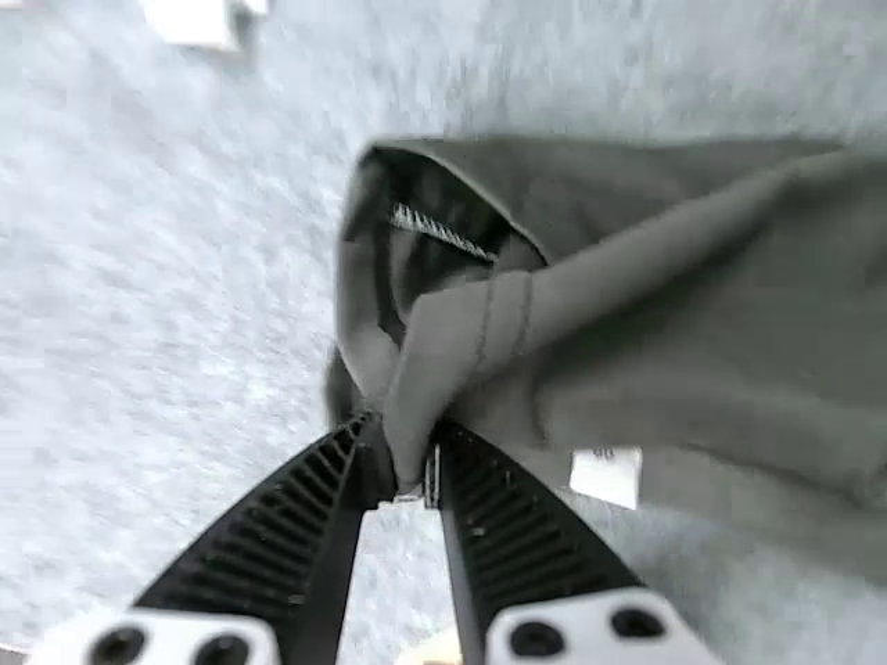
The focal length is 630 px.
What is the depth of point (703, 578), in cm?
26.7
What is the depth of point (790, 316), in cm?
19.6
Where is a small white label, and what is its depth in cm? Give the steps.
Pixel: (604, 475)
Endpoints: (569, 472), (640, 479)
Size in pixels = sqrt((640 - 569)^2 + (479 - 472)^2) = 71 px
True size: about 2.3 cm
Depth = focal length * true size / size in pixels = 630 * 2.3 / 71 = 20.4 cm
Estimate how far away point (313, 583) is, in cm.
8.6
